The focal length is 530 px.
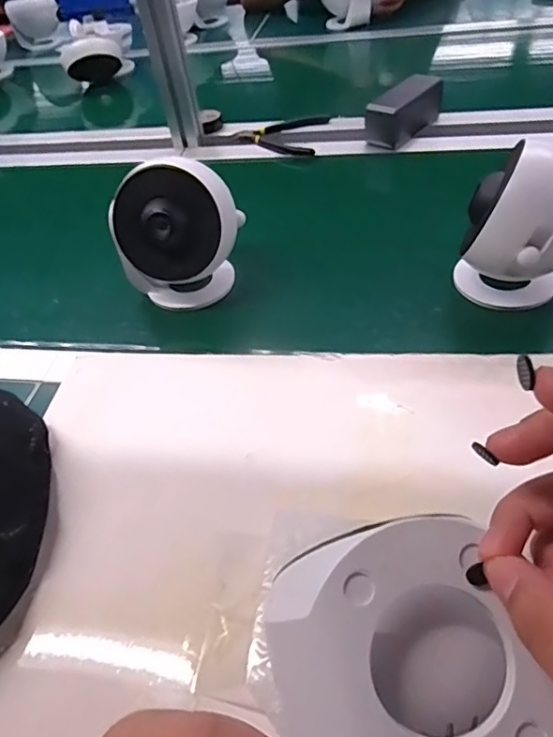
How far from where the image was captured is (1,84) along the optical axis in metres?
1.201

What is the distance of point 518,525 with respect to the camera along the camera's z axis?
0.179 metres

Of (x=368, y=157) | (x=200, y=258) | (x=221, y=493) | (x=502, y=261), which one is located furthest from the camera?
(x=368, y=157)

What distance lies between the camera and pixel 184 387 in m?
0.459

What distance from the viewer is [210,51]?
1297 millimetres

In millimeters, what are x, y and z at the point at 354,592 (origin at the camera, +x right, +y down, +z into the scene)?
(27, 78, 185)

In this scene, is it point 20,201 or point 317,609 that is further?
point 20,201

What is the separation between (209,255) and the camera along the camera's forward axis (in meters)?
0.492

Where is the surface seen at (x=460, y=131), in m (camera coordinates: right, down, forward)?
(0.265, -0.340, 0.761)

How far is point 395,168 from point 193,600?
644 mm

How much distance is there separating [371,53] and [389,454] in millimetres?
1132

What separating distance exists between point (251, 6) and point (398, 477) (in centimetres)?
140.1

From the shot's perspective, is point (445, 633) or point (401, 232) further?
point (401, 232)

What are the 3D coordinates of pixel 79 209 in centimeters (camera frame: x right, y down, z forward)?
(-32.3, -26.0, 86.6)

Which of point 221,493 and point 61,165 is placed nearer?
point 221,493

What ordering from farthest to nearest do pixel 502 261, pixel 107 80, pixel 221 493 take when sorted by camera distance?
1. pixel 107 80
2. pixel 502 261
3. pixel 221 493

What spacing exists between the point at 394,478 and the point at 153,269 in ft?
1.012

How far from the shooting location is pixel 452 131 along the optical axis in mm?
768

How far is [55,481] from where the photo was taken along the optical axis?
15.73 inches

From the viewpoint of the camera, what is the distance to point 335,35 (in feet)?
3.856

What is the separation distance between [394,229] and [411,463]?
0.488 metres

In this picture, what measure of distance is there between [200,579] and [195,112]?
70.0 cm

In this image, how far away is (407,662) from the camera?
193mm
